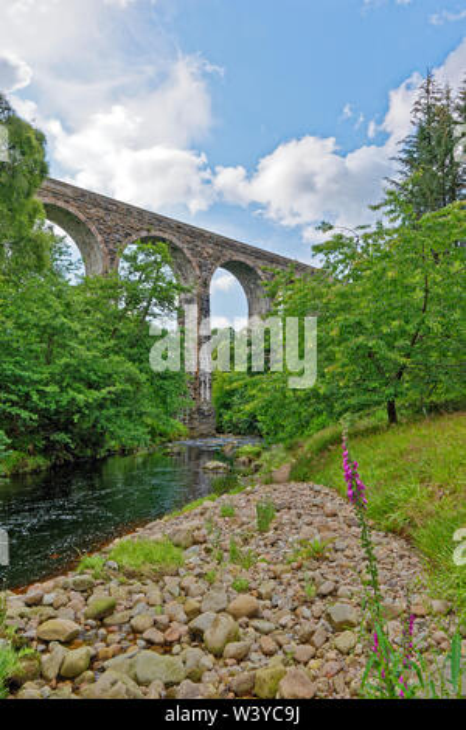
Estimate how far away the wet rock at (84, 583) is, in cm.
286.8
